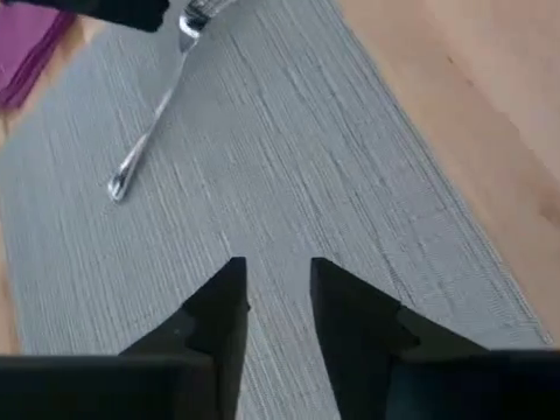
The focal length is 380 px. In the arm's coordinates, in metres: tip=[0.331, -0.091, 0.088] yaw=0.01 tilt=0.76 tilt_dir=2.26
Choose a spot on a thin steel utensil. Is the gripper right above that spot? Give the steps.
Thin steel utensil: at (200, 18)
Where the gripper would land: (362, 281)
Gap right in the image ~ -0.095 m
Gap up in the image ~ 0.178 m
Image right, in the arm's axes = (cos(yaw), sin(yaw)) = (cos(0.01), sin(0.01)) = (1.000, 0.010)
Image up, in the arm's axes = (-sin(yaw), cos(yaw)) = (-0.010, 1.000)
Move = gap right * image right + gap up * image up = -0.095 * (1.000, 0.010) + 0.178 * (-0.010, 1.000) = (-0.097, 0.177) m
Target = tip + move = (0.331, -0.091) + (-0.097, 0.177) = (0.234, 0.086) m
Length of the move = sqrt((-0.097)**2 + 0.177**2) = 0.202 m
Lined up (within 0.02 m)? 0.202 >= 0.02, so no
